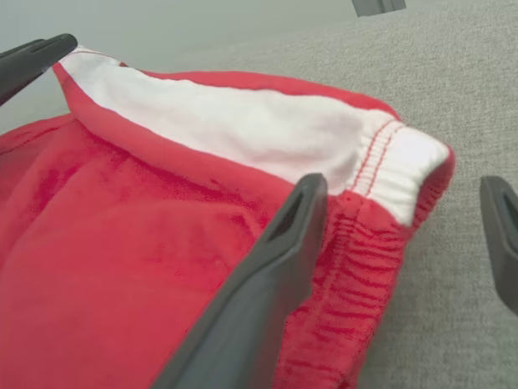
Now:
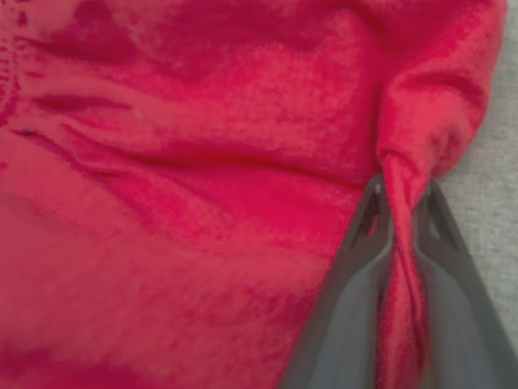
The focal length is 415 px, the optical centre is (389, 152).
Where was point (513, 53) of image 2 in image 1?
[413, 272]
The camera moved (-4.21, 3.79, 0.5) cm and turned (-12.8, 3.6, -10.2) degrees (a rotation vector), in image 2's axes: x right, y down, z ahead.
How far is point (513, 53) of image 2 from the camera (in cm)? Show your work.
Same point in image 1: (413, 272)
Lens distortion: small
With the camera's turn undone = (413, 272) rotated by (12.8, -3.6, 10.2) degrees = (374, 177)
Parallax in x = 374 − 513 = -139 px
Pixels from centre = 374 − 389 = -15 px
Depth = (focal length × move right − pixels from centre × move ahead) ÷ parallax = (415 × (-4.21) − (-15) × 0.5) ÷ (-139) = (-1747.15 − (-7.5)) ÷ (-139) = -1739.65 ÷ (-139) = 12.5 cm
